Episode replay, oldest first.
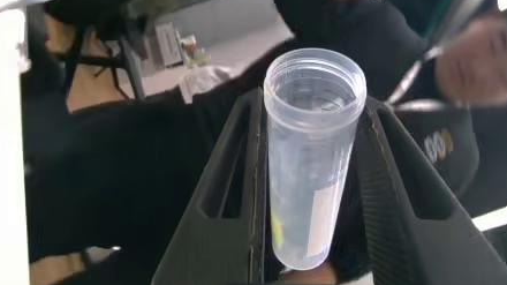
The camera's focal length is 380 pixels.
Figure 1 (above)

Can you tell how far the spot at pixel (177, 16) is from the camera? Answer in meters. 3.20 m
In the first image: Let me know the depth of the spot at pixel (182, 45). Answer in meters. 3.27 m
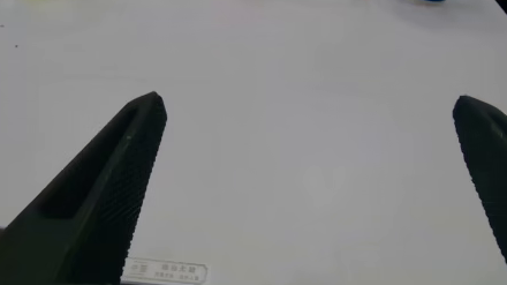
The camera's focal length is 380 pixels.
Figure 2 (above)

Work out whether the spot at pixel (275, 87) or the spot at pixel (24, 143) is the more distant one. the spot at pixel (275, 87)
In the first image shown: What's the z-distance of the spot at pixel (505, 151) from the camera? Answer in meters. 3.49 m
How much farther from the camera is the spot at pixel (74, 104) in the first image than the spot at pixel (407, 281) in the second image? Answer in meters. 2.08 m
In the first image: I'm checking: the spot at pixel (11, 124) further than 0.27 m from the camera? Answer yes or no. yes
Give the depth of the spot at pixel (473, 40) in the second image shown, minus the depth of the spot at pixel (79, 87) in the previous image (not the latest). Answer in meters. -2.04 m
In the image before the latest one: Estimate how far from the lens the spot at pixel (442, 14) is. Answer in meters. 3.90 m
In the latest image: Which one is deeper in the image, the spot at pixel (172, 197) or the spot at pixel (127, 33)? the spot at pixel (127, 33)
